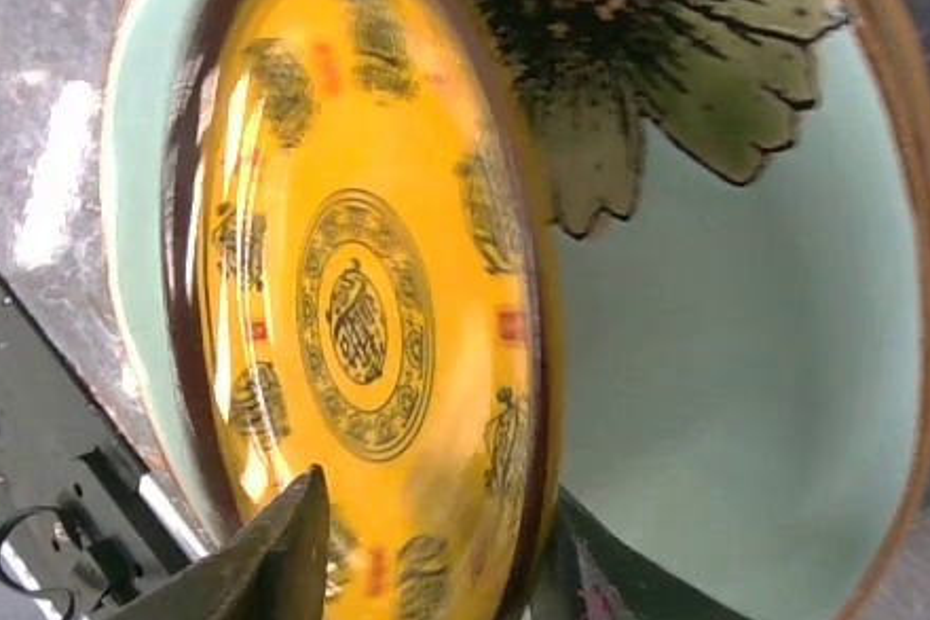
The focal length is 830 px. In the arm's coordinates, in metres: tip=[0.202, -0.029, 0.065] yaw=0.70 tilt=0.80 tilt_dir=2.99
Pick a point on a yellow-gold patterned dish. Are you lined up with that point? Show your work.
Yellow-gold patterned dish: pixel (366, 301)
Where the gripper would land, going straight down: (447, 488)
Error right in the image: about -0.027 m
Error up in the image: about 0.030 m
Image right, in the arm's axes = (cos(yaw), sin(yaw)) = (cos(0.70), sin(0.70)) = (0.765, 0.644)
Image up, in the arm's axes = (-sin(yaw), cos(yaw)) = (-0.644, 0.765)
Move = error right * image right + error up * image up = -0.027 * (0.765, 0.644) + 0.030 * (-0.644, 0.765) = (-0.040, 0.006) m
Goal = tip + move = (0.202, -0.029) + (-0.040, 0.006) = (0.162, -0.023) m
Length of the move = sqrt((-0.040)^2 + 0.006^2) = 0.040 m
Lined up (within 0.02 m)? 0.040 >= 0.02, so no
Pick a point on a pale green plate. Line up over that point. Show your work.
Pale green plate: pixel (715, 365)
Where the gripper would land, going straight down: (447, 488)
Error right in the image: about 0.041 m
Error up in the image: about 0.023 m
Image right, in the arm's axes = (cos(yaw), sin(yaw)) = (cos(0.70), sin(0.70)) = (0.765, 0.644)
Image up, in the arm's axes = (-sin(yaw), cos(yaw)) = (-0.644, 0.765)
Move = error right * image right + error up * image up = 0.041 * (0.765, 0.644) + 0.023 * (-0.644, 0.765) = (0.017, 0.044) m
Goal = tip + move = (0.202, -0.029) + (0.017, 0.044) = (0.219, 0.015) m
Length of the move = sqrt(0.017^2 + 0.044^2) = 0.047 m
Lined up before moving (within 0.02 m)? 0.047 >= 0.02, so no
